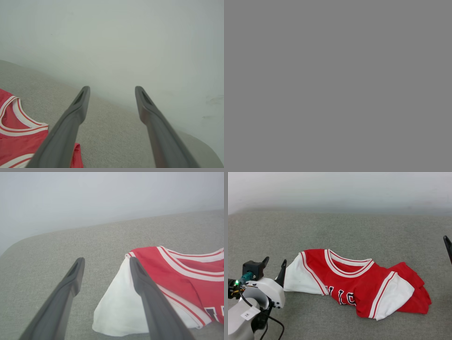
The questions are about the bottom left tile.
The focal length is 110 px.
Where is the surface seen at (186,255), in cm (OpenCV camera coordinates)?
(16.4, -0.2, 25.0)

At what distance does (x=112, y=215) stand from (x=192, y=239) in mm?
360

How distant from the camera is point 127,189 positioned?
0.465 m

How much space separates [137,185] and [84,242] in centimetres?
33.8

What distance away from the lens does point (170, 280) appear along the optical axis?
20.8cm

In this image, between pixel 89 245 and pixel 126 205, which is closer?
pixel 89 245

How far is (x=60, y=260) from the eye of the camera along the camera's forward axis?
283mm

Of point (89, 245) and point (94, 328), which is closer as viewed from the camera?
point (94, 328)

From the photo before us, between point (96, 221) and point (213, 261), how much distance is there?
1.530 ft

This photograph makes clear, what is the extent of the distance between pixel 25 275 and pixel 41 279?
52 millimetres

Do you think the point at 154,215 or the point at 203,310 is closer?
the point at 203,310

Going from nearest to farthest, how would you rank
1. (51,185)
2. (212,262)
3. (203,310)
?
1. (203,310)
2. (212,262)
3. (51,185)

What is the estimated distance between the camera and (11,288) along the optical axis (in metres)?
0.243

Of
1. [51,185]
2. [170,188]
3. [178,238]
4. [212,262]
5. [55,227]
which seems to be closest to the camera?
[212,262]

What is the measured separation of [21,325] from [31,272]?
11.8 centimetres

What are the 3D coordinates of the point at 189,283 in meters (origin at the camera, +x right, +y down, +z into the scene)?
(0.137, 0.049, 0.200)

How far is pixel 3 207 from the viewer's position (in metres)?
0.458

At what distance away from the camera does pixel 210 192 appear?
505mm

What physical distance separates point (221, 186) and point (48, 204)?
0.790 meters

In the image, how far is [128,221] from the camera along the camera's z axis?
391mm

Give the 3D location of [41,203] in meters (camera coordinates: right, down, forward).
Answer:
(-0.299, -0.220, 0.466)

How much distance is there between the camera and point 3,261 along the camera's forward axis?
32.4 cm

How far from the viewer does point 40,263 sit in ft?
0.941
